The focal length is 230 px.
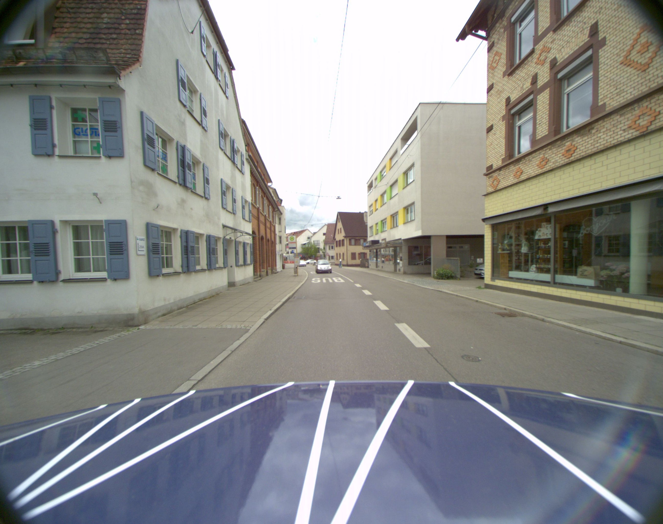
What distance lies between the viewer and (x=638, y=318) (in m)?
5.14

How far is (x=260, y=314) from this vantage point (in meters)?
7.03

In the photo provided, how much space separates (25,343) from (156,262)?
8.93ft

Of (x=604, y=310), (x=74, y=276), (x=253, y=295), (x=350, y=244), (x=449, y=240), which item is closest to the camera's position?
(x=74, y=276)

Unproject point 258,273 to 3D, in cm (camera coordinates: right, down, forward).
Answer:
(-585, 71, 1839)

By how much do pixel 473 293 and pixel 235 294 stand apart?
1009 cm

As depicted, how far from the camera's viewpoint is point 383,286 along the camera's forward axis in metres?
13.3

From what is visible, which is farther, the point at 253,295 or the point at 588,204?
the point at 253,295

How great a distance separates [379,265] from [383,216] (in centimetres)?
633

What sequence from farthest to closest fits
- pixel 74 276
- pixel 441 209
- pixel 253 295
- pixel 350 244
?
pixel 350 244 > pixel 441 209 > pixel 253 295 > pixel 74 276

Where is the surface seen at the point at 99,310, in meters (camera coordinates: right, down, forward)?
(-5.24, 1.03, 5.23)

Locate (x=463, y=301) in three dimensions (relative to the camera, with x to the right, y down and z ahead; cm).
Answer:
(480, 135, 858)

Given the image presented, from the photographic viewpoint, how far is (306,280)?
18.1m

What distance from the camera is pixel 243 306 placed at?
8190mm

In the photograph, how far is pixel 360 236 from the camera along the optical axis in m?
45.2

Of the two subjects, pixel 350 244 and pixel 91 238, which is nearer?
pixel 91 238

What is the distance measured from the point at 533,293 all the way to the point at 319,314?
23.3 ft

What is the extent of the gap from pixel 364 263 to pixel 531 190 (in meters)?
30.8

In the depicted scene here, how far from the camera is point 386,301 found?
8760 millimetres

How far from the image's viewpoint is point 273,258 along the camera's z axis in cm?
2851

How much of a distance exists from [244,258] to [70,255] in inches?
322

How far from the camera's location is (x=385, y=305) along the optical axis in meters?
8.07

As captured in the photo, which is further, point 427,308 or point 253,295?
point 253,295
